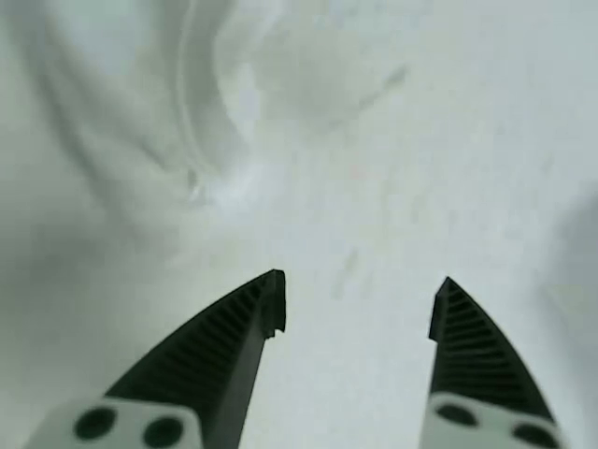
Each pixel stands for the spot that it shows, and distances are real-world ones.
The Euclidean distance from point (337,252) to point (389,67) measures 3.4 in.
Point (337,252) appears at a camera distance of 7.8 in.
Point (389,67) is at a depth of 7.4 in.
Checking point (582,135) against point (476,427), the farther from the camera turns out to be point (582,135).
